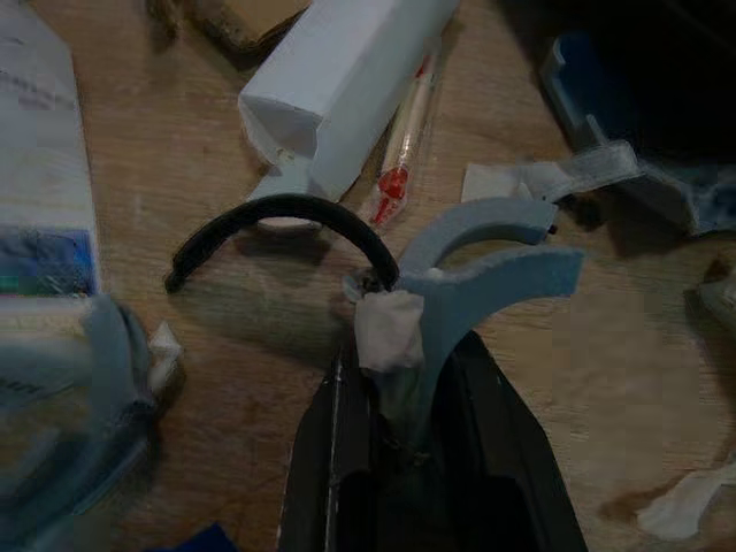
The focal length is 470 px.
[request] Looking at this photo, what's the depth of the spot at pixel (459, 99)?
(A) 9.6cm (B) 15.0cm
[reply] (B) 15.0cm
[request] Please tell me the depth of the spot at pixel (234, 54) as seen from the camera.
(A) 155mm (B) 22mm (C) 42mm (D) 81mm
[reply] (A) 155mm
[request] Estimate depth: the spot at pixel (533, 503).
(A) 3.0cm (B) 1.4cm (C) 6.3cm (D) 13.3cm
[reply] (C) 6.3cm
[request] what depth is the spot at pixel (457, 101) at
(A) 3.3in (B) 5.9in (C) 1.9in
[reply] (B) 5.9in
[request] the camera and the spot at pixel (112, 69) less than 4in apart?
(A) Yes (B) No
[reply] (B) No
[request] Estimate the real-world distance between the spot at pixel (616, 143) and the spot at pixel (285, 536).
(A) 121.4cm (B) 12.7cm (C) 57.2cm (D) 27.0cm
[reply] (B) 12.7cm
